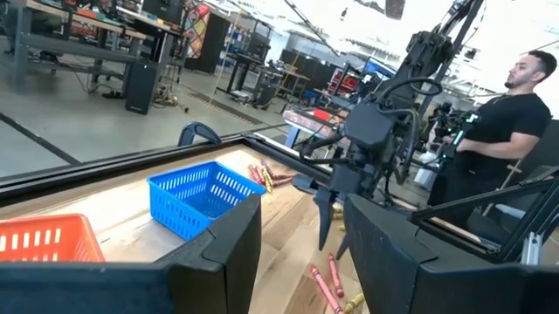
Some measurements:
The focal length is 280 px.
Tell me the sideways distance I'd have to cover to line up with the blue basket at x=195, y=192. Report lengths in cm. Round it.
Should be 15 cm to the left.
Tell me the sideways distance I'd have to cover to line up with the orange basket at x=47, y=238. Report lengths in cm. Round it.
Should be 22 cm to the left.
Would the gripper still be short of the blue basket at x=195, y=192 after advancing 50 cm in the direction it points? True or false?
false
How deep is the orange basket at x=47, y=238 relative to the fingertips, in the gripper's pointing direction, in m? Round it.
0.11 m in the pointing direction.
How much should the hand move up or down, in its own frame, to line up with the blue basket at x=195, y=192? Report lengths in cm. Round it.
Go 15 cm down.
